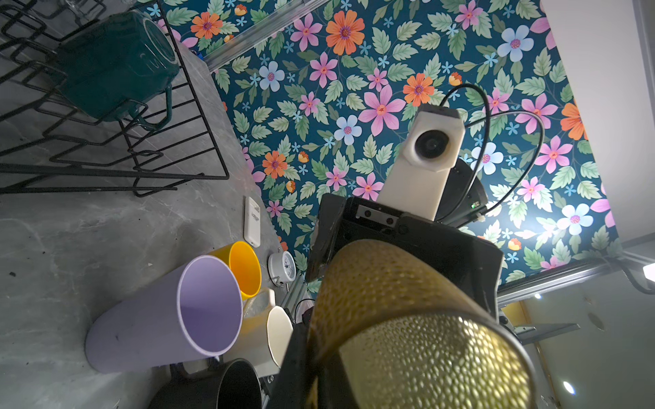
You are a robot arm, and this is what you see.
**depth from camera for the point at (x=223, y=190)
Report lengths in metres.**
Approx. 0.551 m

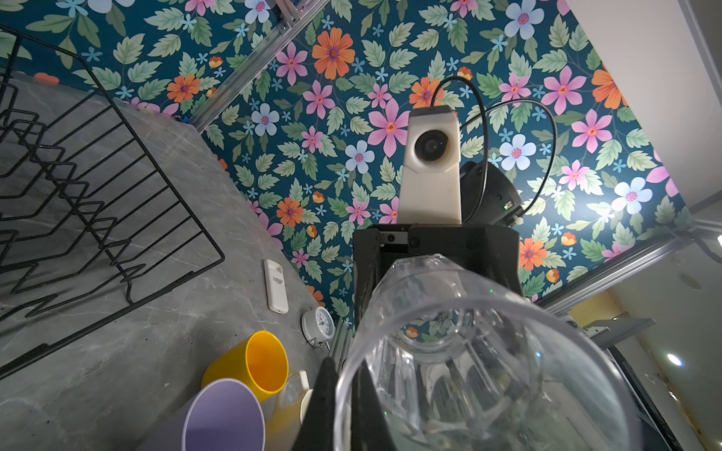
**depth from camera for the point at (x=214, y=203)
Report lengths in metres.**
Approx. 0.613 m

